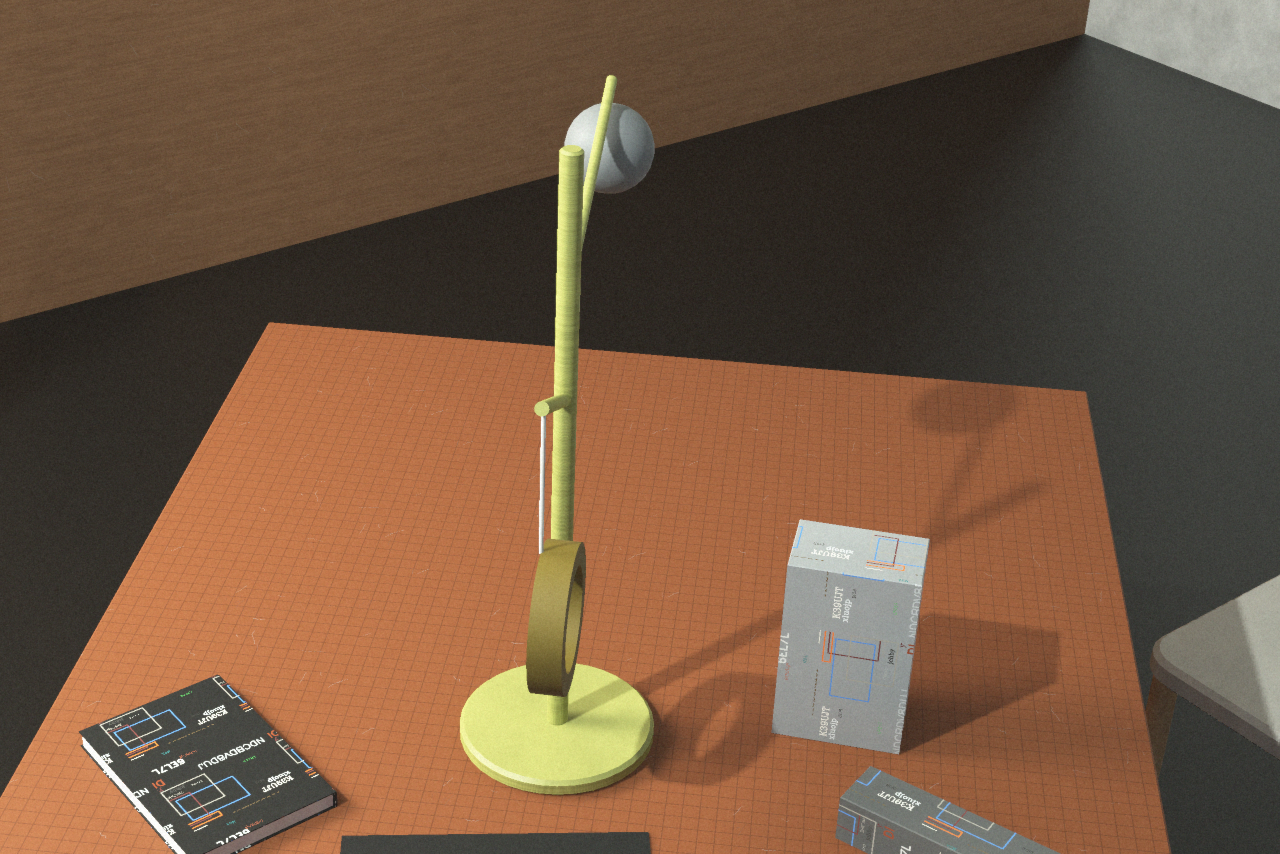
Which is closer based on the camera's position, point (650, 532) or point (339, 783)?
point (339, 783)

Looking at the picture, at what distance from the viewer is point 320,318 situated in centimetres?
360.0

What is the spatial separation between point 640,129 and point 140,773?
59.8 cm

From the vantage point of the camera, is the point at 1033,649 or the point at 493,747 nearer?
the point at 493,747

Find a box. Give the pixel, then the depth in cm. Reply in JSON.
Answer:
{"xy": [848, 635], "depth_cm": 150.8}

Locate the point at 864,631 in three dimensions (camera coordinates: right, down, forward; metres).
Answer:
(0.168, 0.153, 1.503)

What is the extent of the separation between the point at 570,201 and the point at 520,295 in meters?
2.397

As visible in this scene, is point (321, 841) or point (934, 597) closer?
point (321, 841)

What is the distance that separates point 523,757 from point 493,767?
0.080 feet

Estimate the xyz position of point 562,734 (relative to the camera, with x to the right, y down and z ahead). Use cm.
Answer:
(-5.9, 23.5, 153.7)

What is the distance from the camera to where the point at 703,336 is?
360.2cm

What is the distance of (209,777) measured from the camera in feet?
4.845

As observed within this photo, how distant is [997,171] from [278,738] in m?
3.076

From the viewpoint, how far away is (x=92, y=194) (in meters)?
3.541

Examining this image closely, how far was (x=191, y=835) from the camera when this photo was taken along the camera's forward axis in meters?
1.423

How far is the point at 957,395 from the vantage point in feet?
6.715

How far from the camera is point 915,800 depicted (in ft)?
4.754

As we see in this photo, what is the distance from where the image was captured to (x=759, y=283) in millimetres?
3794
